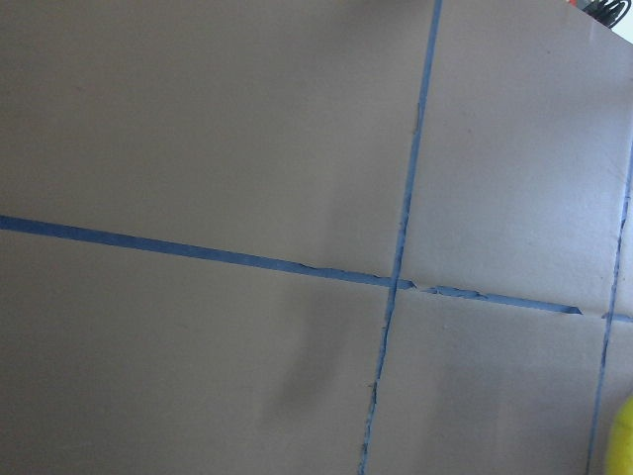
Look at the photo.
Let me know the depth of the spot at pixel x=158, y=161. (in meters) around 0.377 m
Measure how far the spot at pixel x=242, y=326 and the spot at pixel x=291, y=357 are from each other. (in meters) around 0.059 m
What depth does the camera see the spot at pixel x=242, y=326 at? (in meters) around 0.413 m
